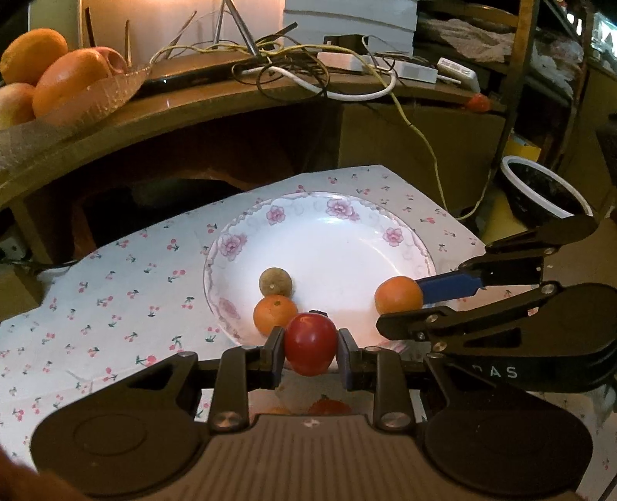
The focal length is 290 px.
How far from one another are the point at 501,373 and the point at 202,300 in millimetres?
219

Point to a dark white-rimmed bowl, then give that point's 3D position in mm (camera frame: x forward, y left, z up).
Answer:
(539, 188), at (537, -585, 201)

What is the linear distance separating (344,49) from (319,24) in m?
0.31

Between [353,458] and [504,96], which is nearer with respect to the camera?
[353,458]

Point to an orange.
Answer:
(398,294)

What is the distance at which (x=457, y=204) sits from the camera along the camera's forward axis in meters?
0.55

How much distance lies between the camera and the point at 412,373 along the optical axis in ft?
0.29

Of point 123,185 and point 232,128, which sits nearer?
point 123,185

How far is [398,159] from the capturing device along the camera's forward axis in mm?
410

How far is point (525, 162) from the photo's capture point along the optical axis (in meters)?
0.54

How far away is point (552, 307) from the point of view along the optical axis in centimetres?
8.2

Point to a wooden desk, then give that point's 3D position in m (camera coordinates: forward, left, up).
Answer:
(215, 103), at (0.233, 0.091, 0.157)

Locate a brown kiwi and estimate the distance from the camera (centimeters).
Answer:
(274, 281), 21.1 centimeters

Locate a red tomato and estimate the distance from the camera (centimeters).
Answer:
(311, 343), 13.2 centimeters

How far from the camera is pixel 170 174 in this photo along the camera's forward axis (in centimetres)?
30.1

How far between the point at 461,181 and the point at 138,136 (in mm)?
560

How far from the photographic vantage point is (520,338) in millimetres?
82

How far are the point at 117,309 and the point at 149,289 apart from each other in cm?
3.6

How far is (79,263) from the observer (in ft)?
0.80

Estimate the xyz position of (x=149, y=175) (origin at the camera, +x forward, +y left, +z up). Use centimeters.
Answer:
(29.7, 19.6, 11.1)

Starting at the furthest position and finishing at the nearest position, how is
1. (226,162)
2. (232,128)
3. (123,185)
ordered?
(232,128)
(226,162)
(123,185)

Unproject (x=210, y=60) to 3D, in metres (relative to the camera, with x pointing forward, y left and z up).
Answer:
(0.319, 0.145, 0.300)
